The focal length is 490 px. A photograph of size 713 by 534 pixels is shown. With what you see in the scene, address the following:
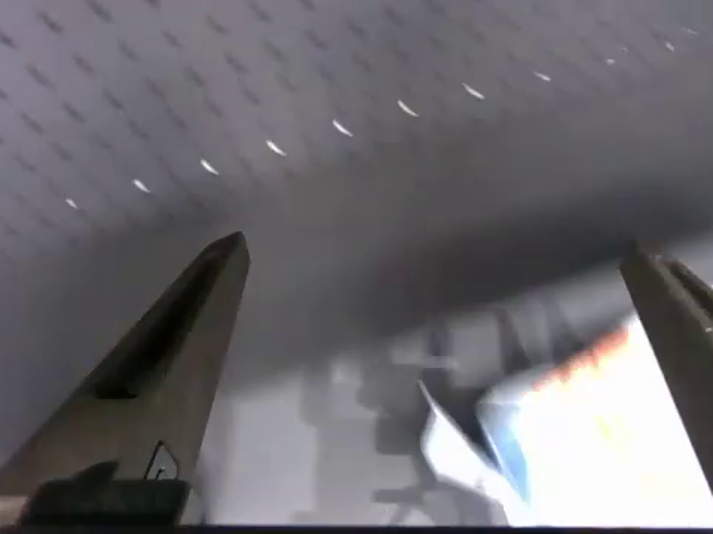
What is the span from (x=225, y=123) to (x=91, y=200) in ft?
0.384

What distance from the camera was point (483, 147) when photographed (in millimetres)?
380

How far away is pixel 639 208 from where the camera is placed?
321 mm

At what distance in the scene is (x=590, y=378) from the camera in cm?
17.7

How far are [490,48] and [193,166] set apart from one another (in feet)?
0.757

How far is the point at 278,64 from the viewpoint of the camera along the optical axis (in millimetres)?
323

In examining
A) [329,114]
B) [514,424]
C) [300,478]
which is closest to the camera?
[514,424]

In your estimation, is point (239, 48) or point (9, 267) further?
point (9, 267)

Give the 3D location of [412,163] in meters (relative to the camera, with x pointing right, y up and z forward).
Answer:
(0.045, 0.082, 0.385)

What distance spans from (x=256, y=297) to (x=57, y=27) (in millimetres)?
192

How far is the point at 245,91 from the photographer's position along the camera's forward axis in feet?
1.090

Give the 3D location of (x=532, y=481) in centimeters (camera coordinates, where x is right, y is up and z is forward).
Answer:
(6.2, -7.6, 16.5)

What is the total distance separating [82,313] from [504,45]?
1.196 feet

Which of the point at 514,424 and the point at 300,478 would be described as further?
the point at 300,478

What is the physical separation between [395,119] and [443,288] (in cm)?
13.7

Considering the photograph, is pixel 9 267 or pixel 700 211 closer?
pixel 700 211

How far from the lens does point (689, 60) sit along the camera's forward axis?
36.7 cm

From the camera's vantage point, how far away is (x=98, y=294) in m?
0.383

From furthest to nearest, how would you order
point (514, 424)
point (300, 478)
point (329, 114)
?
1. point (329, 114)
2. point (300, 478)
3. point (514, 424)

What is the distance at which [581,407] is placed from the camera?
6.81 inches

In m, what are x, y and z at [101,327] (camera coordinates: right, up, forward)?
(-0.183, -0.044, 0.366)

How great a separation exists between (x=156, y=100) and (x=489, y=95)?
0.235m

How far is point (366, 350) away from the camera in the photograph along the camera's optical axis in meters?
0.311
